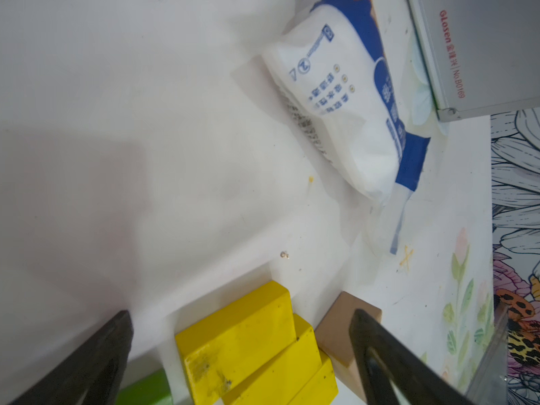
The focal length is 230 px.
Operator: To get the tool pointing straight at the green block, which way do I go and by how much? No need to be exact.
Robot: 4 centimetres to the left, 2 centimetres down
